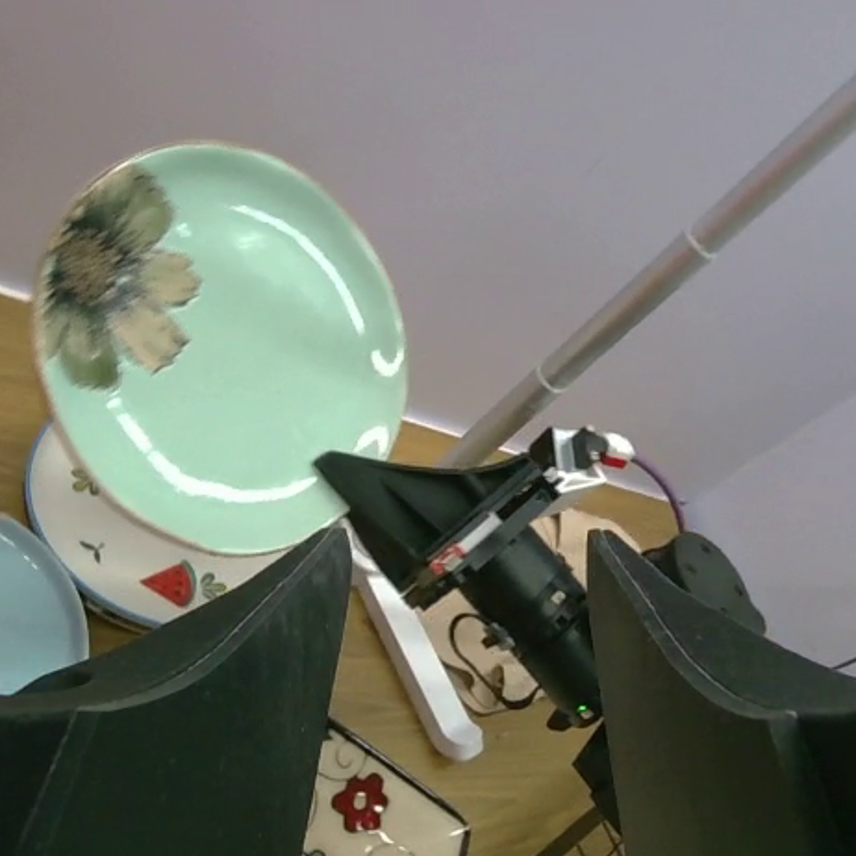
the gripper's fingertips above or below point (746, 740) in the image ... above
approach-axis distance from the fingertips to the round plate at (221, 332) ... 19 cm
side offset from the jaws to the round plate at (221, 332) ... 13 cm left
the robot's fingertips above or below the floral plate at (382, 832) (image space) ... above
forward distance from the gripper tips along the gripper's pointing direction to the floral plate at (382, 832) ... 3 cm
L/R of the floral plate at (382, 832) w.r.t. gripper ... left
